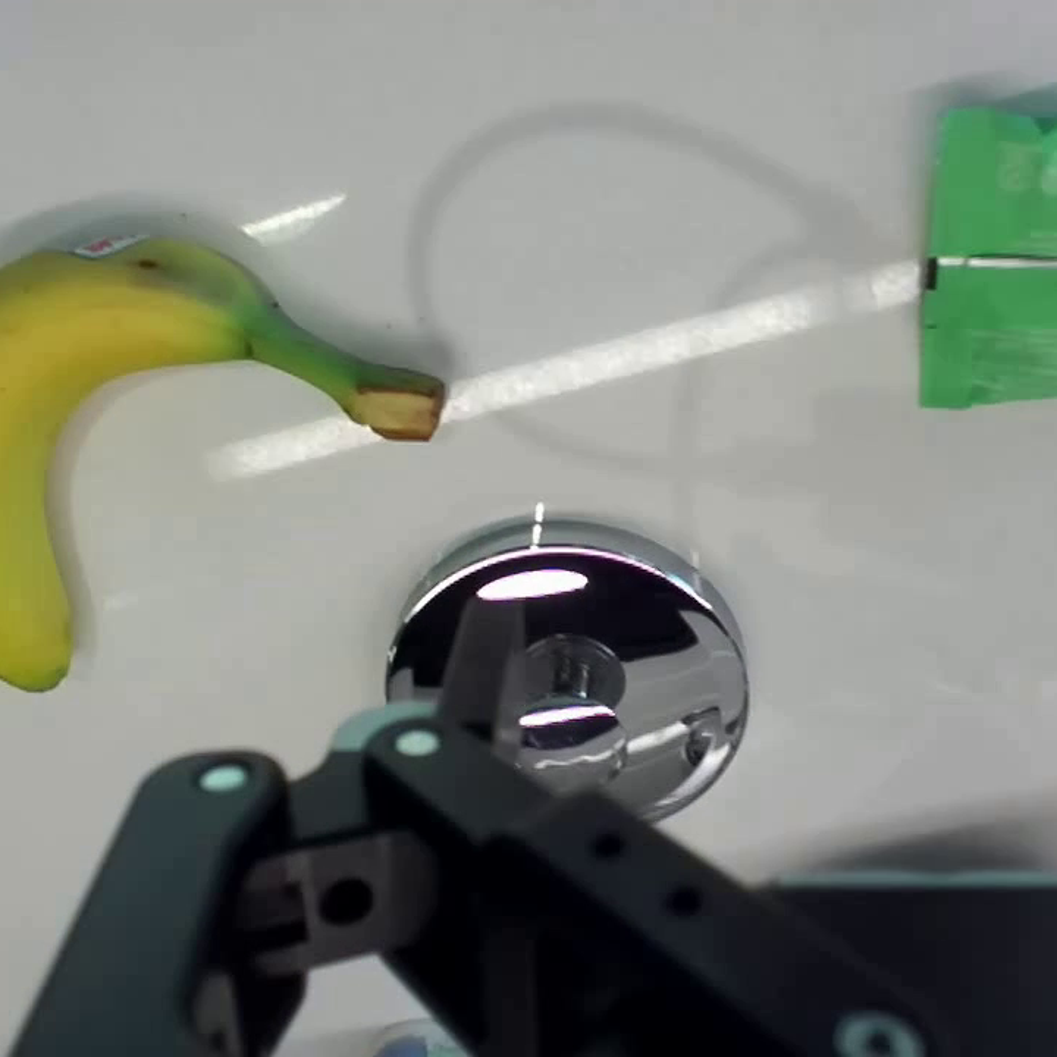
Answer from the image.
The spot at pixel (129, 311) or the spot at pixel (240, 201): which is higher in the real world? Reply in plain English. The spot at pixel (129, 311) is higher.
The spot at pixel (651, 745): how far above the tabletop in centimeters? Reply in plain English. It's 1.6 cm up.
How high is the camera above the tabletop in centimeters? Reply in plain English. It's 31.8 cm up.
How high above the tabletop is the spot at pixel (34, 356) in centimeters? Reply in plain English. Its height is 3.2 cm.
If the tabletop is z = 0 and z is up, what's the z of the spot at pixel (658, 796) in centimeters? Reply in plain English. Its height is 1.5 cm.
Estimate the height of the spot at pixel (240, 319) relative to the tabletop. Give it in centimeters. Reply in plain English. Its height is 2.1 cm.
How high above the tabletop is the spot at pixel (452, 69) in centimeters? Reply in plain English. It's 0.0 cm up.
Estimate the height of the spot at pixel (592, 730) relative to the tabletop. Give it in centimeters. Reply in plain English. It's 2.5 cm up.
